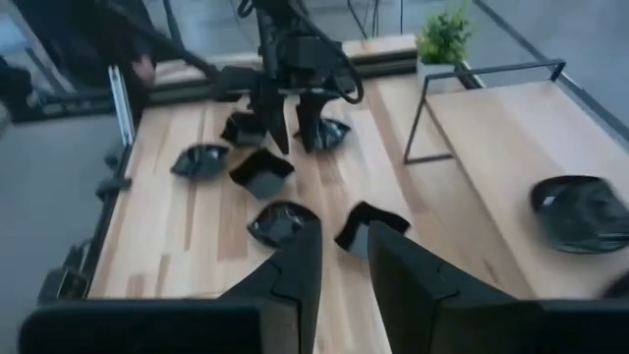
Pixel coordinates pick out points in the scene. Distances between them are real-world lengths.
The Euclidean distance from the point at column 279, row 140 to the point at column 511, row 15 measures 280.3 cm.
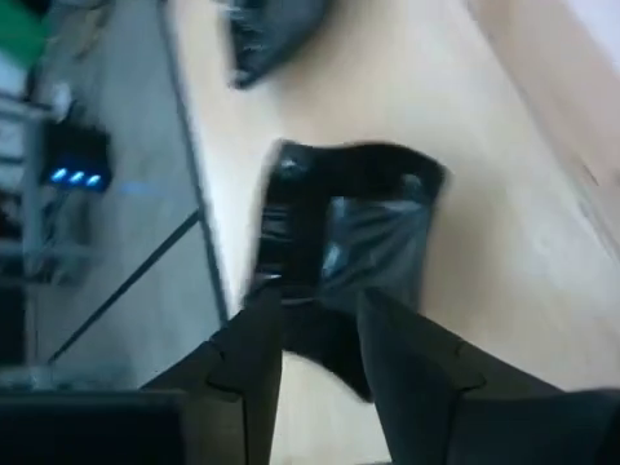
The Euclidean distance from the point at column 65, row 98 to the point at column 421, row 434 measures 447.2 cm.
